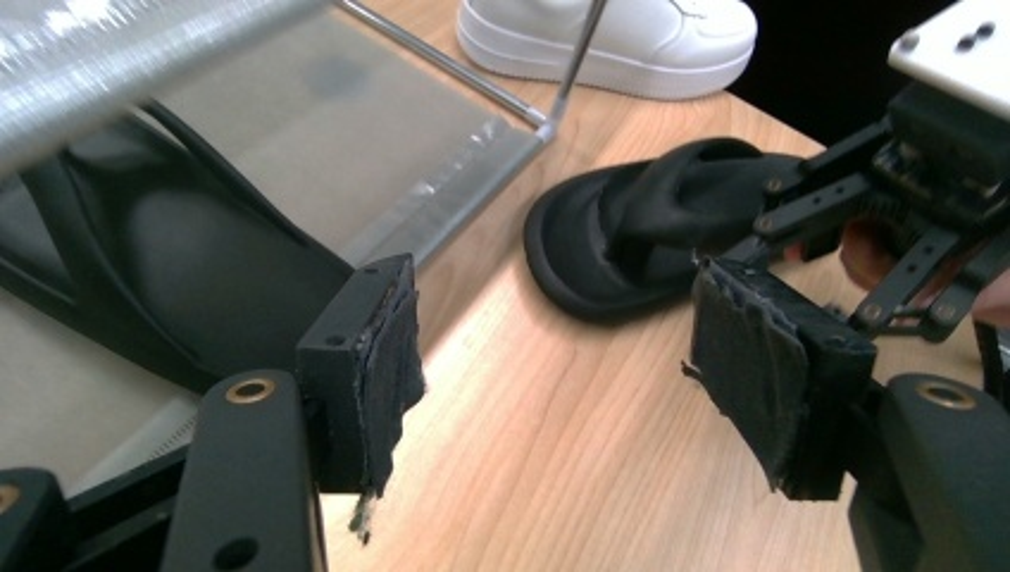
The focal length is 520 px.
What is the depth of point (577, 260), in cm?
32.2
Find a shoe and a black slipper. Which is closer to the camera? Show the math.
Shoe: pixel (670, 46), depth ~ 42.5 cm
Black slipper: pixel (622, 225), depth ~ 32.5 cm
Compare the depths: 32.5 < 42.5
Closer to the camera: black slipper
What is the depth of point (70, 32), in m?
0.098
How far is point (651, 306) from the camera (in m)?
0.325
